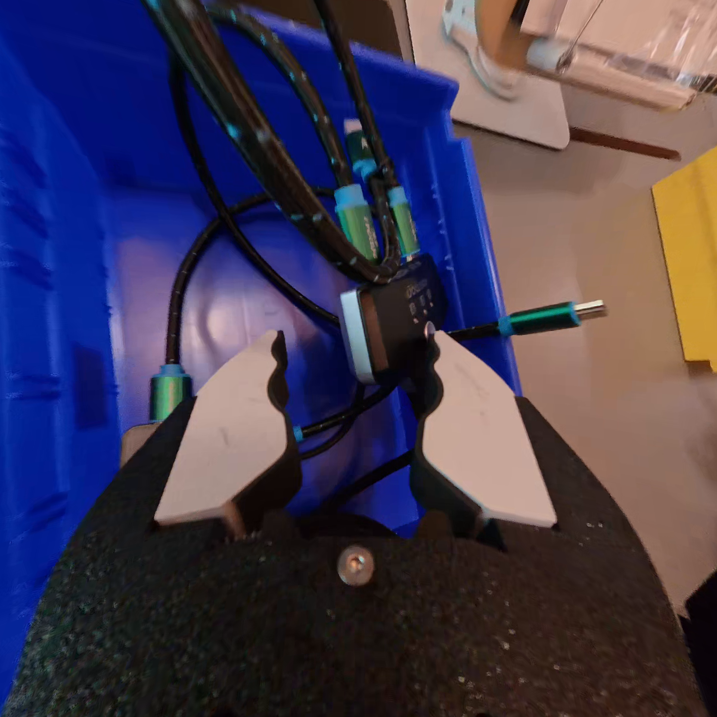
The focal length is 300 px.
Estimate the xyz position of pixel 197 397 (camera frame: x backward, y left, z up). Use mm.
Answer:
(-88, 47, -11)

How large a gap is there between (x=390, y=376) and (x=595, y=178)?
479 millimetres

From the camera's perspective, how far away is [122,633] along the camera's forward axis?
0.138 ft

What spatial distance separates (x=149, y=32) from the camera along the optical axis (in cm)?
12.4

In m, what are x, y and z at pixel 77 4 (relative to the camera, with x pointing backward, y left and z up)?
(-0.112, 0.105, 0.132)

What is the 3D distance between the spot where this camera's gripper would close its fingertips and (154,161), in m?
0.17

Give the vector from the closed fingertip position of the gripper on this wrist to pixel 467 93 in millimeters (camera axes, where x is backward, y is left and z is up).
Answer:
(-177, -117, 271)

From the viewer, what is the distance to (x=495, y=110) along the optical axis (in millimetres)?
333

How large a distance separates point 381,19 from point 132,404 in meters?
0.41

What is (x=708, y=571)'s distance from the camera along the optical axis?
0.38 m

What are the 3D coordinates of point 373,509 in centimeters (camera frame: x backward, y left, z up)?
(-22.4, -1.1, -11.2)

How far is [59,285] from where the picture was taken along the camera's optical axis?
0.13 meters

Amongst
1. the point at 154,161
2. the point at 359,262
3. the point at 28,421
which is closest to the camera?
the point at 359,262

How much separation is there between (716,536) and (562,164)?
1.723 feet

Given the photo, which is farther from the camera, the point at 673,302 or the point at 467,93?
the point at 673,302

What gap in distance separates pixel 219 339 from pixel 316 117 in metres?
0.14

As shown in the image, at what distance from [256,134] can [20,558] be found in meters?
0.15

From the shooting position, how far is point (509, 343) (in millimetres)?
159

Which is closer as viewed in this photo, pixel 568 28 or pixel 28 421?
pixel 28 421

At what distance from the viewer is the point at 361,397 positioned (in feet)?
0.72

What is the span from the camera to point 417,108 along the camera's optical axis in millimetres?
177

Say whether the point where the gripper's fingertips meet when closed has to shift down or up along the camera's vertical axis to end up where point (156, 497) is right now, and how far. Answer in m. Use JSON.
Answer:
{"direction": "down", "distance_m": 0.040}

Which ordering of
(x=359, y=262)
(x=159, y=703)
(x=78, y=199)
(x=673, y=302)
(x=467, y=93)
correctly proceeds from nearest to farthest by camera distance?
(x=159, y=703) → (x=359, y=262) → (x=78, y=199) → (x=467, y=93) → (x=673, y=302)

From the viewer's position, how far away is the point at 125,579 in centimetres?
5.1

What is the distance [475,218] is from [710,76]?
1.146 feet

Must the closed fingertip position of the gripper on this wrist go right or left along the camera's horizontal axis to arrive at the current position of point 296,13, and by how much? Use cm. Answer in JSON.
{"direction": "left", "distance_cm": 5.2}

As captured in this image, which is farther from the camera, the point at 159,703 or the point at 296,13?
the point at 296,13
